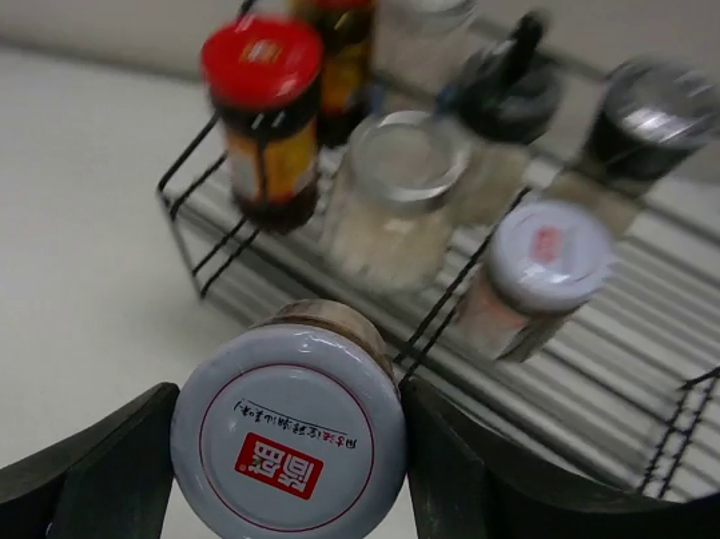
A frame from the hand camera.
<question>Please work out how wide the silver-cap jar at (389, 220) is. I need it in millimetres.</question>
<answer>~72 millimetres.</answer>
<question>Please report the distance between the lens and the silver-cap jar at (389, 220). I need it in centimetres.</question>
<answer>~30.3 centimetres.</answer>
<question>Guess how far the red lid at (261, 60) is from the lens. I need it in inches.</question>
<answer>~10.8 inches.</answer>
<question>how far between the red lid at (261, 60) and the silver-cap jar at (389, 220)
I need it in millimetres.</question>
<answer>~110 millimetres.</answer>
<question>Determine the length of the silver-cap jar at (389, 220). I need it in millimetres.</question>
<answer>~114 millimetres.</answer>
